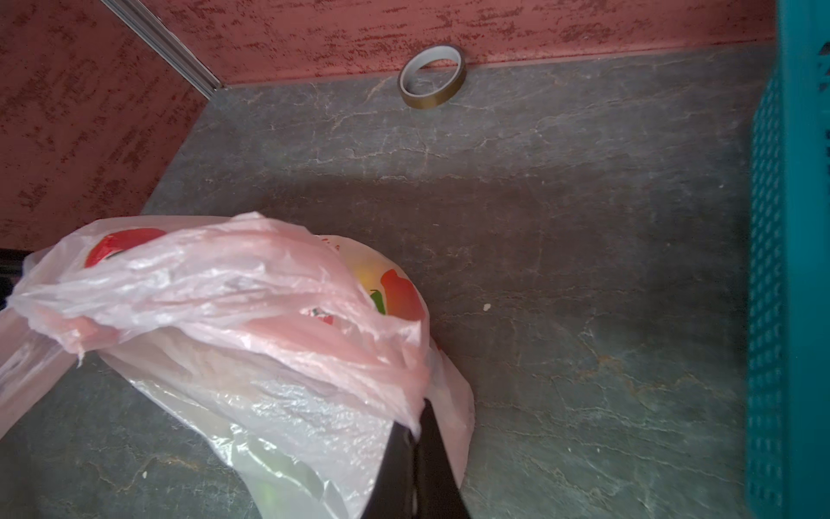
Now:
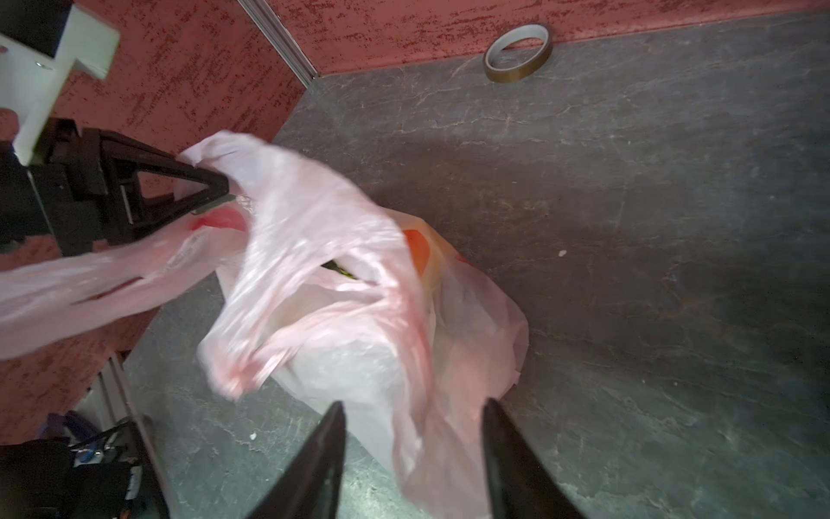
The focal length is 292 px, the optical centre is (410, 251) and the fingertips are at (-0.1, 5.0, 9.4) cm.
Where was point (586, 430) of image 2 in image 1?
[519, 510]
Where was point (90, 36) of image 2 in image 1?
out of view
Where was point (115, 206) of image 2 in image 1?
out of view
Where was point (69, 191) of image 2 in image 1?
out of view
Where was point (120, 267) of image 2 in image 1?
out of view
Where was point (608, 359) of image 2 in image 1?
[536, 427]
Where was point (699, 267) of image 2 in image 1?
[611, 321]
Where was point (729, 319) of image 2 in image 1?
[640, 376]
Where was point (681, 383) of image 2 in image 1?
[603, 449]
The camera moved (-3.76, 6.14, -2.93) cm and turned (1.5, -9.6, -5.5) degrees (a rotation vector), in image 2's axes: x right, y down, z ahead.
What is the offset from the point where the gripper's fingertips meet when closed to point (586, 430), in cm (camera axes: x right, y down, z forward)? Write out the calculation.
Same point in image 1: (519, 510)
Lens distortion: small
With the camera's turn undone = (519, 510) rotated by (-1.5, 9.6, 5.5) degrees = (553, 557)
Parallax in y = 557 − 430 = 127 px
Pixels from centre = 557 − 251 = 306 px
Depth = (focal length × move down − pixels from centre × move ahead) ÷ parallax = (292 × 6.14 − 306 × (-2.93)) ÷ 127 = (1792.88 − (-896.58)) ÷ 127 = 2689.46 ÷ 127 = 21.2 cm
Right of the camera ≈ 12.8 cm
Down from the camera ≈ 12.2 cm
Offset = (right, down, depth) − fingertips = (12.8, 12.2, 21.2) − (-0.1, 5.0, 9.4) = (12.9, 7.2, 11.8) cm
Between the fingers? no
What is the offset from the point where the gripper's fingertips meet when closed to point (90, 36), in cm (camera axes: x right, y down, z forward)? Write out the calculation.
Same point in image 1: out of view, so can't triangulate
Depth by eye ≈ 16.8 cm
Right of the camera ≈ -18.5 cm
Down from the camera ≈ -11.6 cm
Offset = (right, down, depth) − fingertips = (-18.5, -11.6, 16.8) − (-0.1, 5.0, 9.4) = (-18.4, -16.6, 7.4) cm
Between the fingers? no
